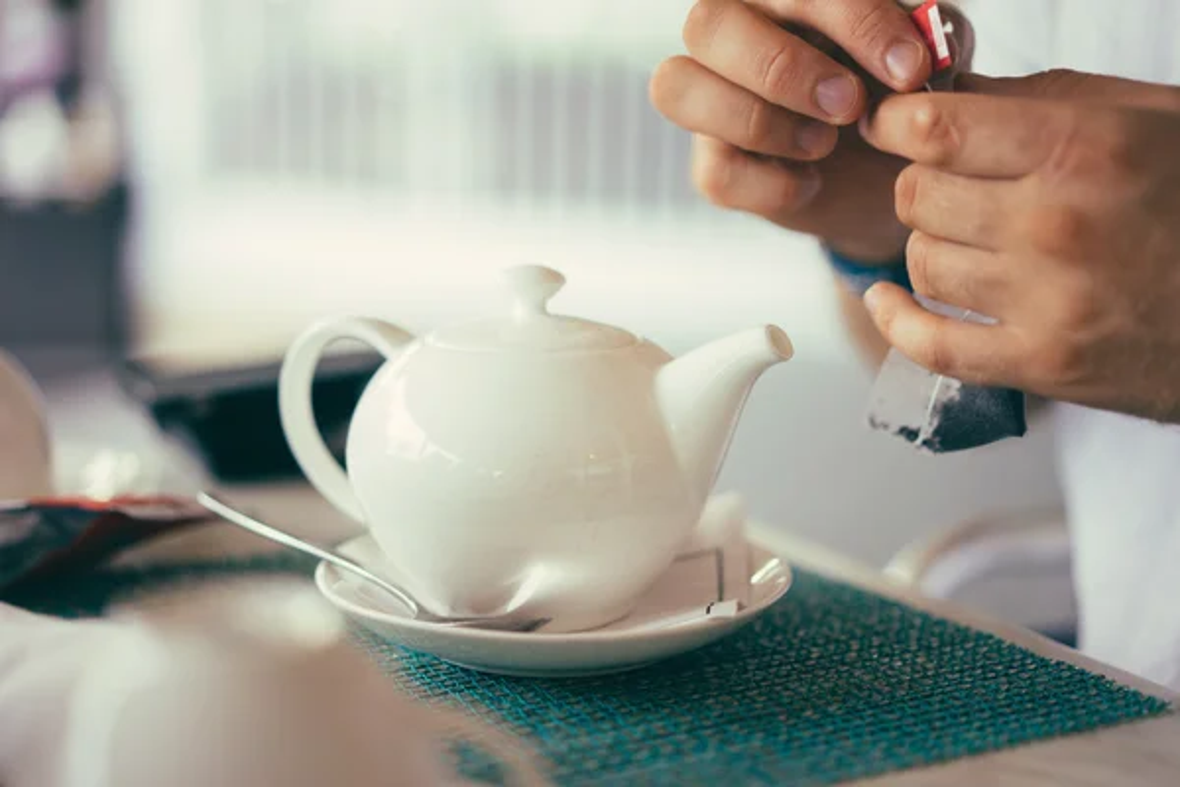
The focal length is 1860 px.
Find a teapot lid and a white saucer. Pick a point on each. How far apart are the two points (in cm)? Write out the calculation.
Teapot lid: pixel (531, 321), depth ~ 62.5 cm
White saucer: pixel (571, 646), depth ~ 57.4 cm
Difference across the image ~ 10.3 cm
Depth difference = 62.5 - 57.4 = 5.1 cm
Total distance = sqrt(difference across the image**2 + depth difference**2) = sqrt(10.3**2 + 5.1**2) = 11.5 cm
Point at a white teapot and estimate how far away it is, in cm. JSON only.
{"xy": [528, 451], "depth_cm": 58.9}
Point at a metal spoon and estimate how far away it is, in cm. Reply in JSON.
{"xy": [366, 575], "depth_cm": 62.5}
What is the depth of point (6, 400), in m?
0.73
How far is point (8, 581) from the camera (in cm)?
66.5
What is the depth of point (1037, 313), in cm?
60.1
